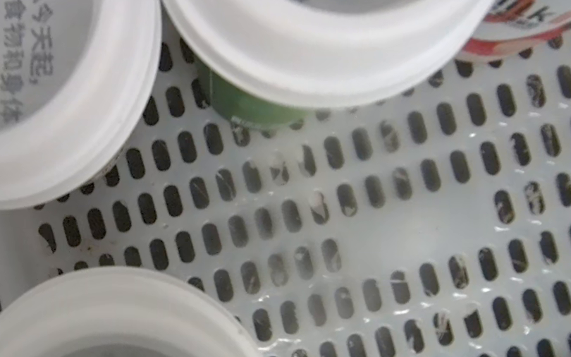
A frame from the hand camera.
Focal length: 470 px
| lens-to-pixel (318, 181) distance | 177 millimetres |
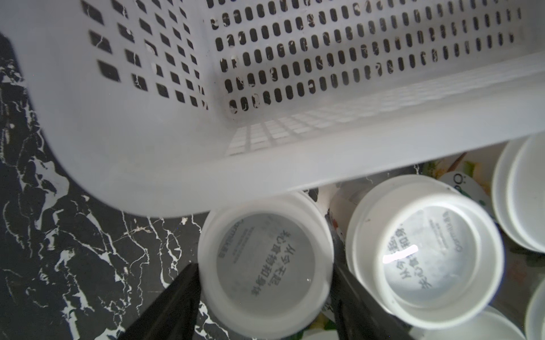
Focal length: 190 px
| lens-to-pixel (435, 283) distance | 97 millimetres |
